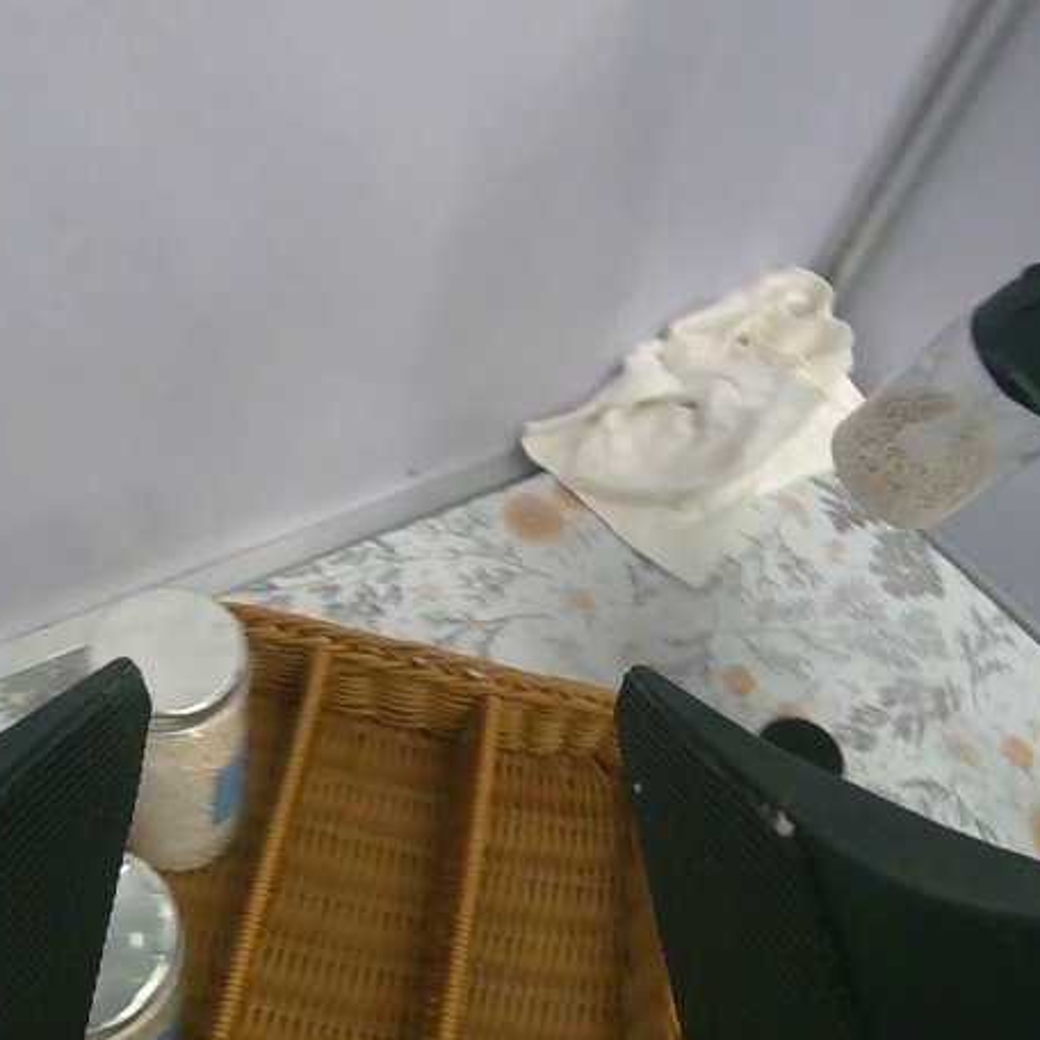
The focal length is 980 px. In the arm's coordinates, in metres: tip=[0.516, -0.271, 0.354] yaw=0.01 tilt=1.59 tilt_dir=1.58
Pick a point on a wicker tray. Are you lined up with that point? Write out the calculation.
Wicker tray: pixel (457, 945)
Where the gripper would land if lowered vertically: below the image
Offset right in the image ≈ 0.071 m
Offset up in the image ≈ 0.061 m
Image right, in the arm's axes = (cos(yaw), sin(yaw)) = (cos(0.01), sin(0.01)) = (1.000, 0.010)
Image up, in the arm's axes = (-sin(yaw), cos(yaw)) = (-0.010, 1.000)
Move = offset right × image right + offset up × image up = 0.071 × (1.000, 0.010) + 0.061 × (-0.010, 1.000) = (0.070, 0.062) m
New position = tip + move = (0.516, -0.271) + (0.070, 0.062) = (0.586, -0.209) m
Distance to move = √(0.070² + 0.062²) = 0.094 m
Lined up (within 0.02 m)? 0.094 ≥ 0.02, so no
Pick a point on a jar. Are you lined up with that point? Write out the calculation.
Jar: pixel (169, 628)
Where the gripper would land if lowered vertically: below the image
Offset right in the image ≈ -0.056 m
Offset up in the image ≈ 0.136 m
Image right, in the arm's axes = (cos(yaw), sin(yaw)) = (cos(0.01), sin(0.01)) = (1.000, 0.010)
Image up, in the arm's axes = (-sin(yaw), cos(yaw)) = (-0.010, 1.000)
Move = offset right × image right + offset up × image up = -0.056 × (1.000, 0.010) + 0.136 × (-0.010, 1.000) = (-0.057, 0.135) m
New position = tip + move = (0.516, -0.271) + (-0.057, 0.135) = (0.459, -0.136) m
Distance to move = √((-0.057)² + 0.135²) = 0.147 m
Lined up (within 0.02 m)? 0.147 ≥ 0.02, so no
